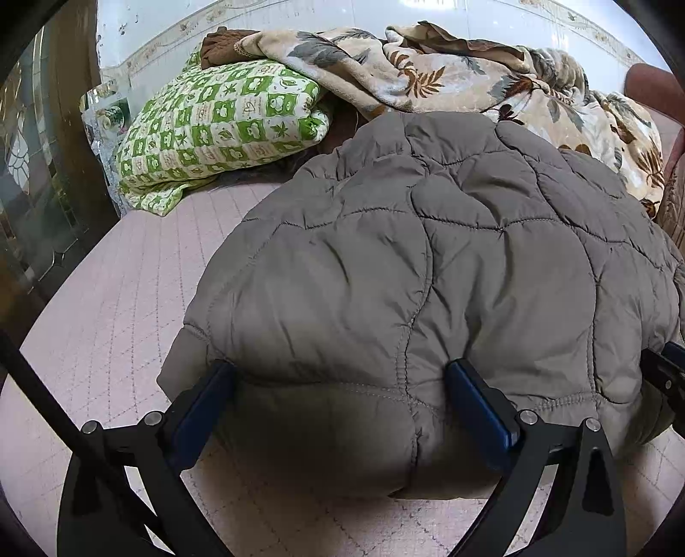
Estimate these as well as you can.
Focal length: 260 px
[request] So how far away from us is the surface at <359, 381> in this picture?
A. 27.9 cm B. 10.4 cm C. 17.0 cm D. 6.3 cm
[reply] B
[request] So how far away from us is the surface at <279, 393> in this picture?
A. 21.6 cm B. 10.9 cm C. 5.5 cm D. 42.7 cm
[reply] B
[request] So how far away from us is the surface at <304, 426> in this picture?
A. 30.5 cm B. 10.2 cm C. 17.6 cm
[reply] B
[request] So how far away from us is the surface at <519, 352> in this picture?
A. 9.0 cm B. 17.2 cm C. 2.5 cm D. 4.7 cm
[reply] A
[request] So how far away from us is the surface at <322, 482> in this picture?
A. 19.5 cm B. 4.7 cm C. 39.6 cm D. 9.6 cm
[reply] D
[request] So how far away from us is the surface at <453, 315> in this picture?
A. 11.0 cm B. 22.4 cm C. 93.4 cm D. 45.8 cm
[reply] A
